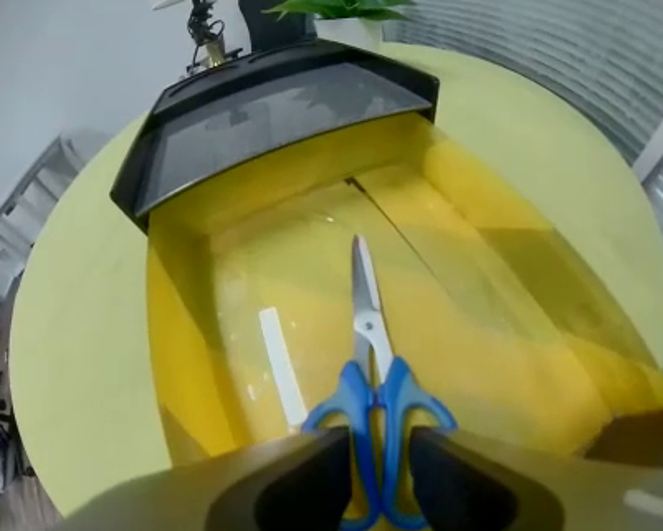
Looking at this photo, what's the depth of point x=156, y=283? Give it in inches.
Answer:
I'd say 4.8 in.
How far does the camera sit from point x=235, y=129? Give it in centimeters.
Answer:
18.0 cm, roughly.
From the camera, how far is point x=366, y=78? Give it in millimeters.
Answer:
Maybe 196 mm.
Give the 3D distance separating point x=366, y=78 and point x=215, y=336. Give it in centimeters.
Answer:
~23.1 cm
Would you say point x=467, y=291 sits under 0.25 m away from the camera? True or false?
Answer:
true
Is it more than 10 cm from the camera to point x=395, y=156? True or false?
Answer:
true
